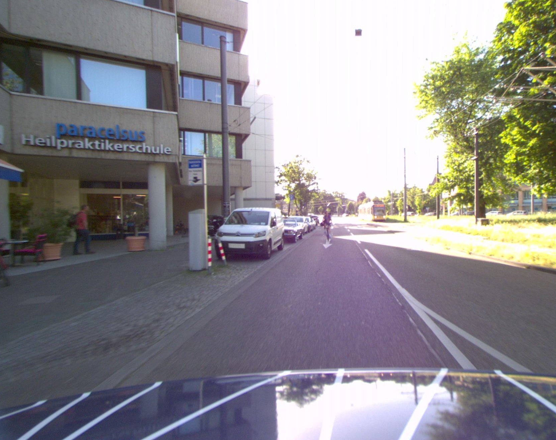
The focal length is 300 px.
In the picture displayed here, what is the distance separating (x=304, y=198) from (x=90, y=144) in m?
50.5

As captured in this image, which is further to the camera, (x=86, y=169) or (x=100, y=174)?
(x=100, y=174)

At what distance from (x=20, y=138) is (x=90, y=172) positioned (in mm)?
3818

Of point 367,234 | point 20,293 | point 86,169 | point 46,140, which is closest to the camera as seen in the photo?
point 20,293

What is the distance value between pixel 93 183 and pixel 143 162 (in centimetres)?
891

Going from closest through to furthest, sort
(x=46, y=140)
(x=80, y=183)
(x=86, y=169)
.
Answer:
(x=46, y=140) < (x=86, y=169) < (x=80, y=183)

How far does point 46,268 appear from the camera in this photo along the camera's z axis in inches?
427

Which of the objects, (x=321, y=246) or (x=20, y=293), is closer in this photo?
(x=20, y=293)

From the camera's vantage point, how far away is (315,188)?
59.7 m

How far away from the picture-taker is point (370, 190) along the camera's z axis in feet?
250

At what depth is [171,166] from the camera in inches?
548

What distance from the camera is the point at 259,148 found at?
38618mm

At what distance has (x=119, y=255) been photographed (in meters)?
13.3

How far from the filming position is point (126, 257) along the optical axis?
41.7 ft

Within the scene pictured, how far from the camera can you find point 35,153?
1217 cm

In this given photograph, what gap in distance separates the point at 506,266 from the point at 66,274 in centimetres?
1242

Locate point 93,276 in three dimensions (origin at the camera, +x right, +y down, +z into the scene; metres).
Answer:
(-4.65, 1.48, 9.33)

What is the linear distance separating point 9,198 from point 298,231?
11675mm

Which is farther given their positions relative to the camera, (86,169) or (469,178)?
(469,178)

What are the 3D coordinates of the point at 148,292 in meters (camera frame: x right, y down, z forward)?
(-2.64, 1.56, 7.35)

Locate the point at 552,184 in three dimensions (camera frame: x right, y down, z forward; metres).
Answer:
(14.60, -1.87, 13.47)

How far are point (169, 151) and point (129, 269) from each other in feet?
18.3

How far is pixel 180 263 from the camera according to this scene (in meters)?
11.0
